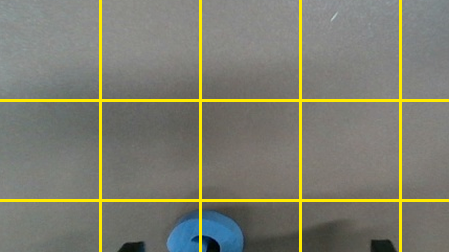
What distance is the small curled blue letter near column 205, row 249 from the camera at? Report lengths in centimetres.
Close to 16.6 centimeters.
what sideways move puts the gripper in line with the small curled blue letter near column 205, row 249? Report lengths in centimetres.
2.2 centimeters to the left, roughly.
